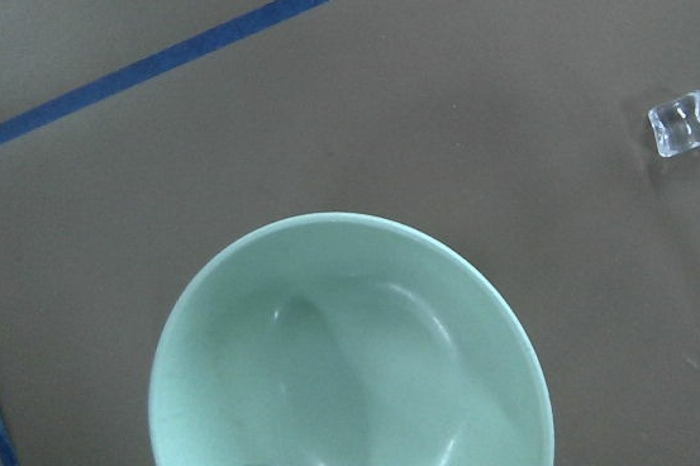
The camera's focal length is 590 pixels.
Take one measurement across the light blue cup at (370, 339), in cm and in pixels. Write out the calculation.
Physical span ~ 12.4 cm
Endpoints: (161, 339), (527, 339)
Apparent span = 527 - 161 = 366 px
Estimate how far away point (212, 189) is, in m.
0.262
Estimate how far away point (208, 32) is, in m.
0.264
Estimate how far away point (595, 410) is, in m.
0.227
